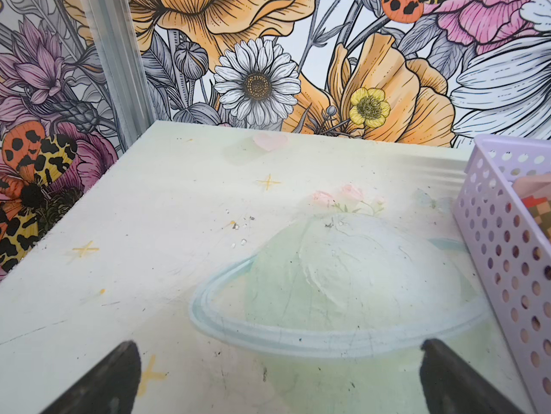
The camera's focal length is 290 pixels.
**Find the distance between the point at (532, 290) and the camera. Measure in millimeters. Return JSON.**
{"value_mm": 188}

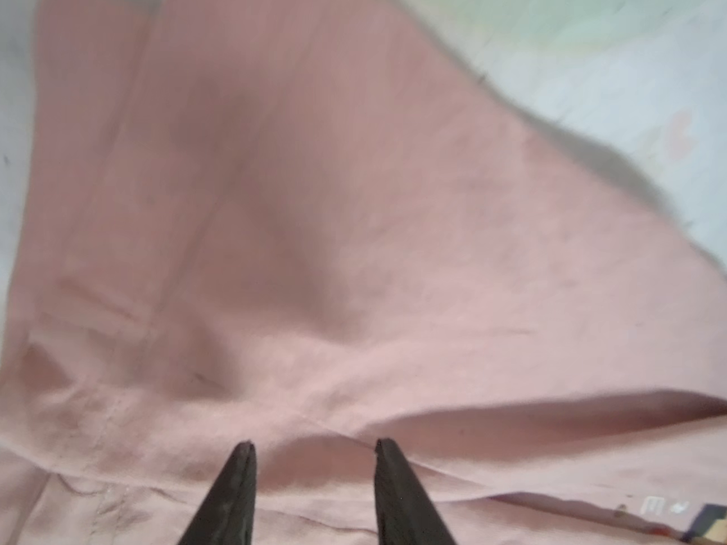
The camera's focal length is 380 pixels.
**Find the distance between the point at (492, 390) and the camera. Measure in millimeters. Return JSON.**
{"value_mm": 140}

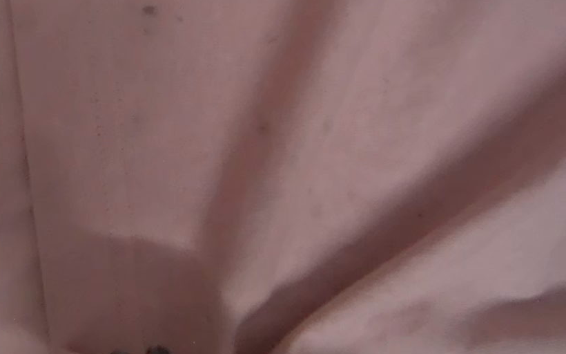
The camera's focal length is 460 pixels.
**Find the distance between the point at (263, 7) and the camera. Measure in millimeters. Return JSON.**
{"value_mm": 126}

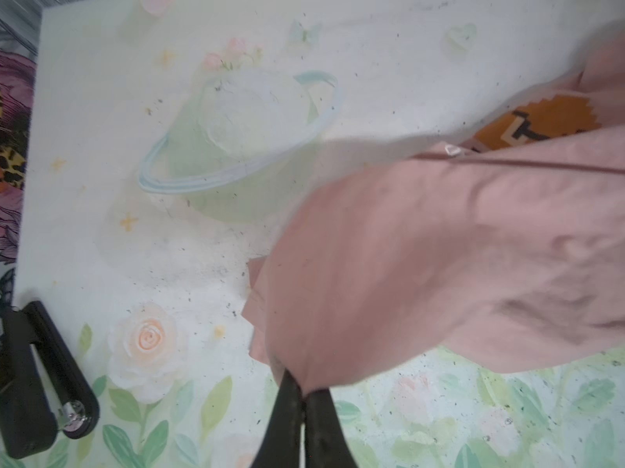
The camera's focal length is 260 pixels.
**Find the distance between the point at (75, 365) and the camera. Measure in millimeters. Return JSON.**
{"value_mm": 297}

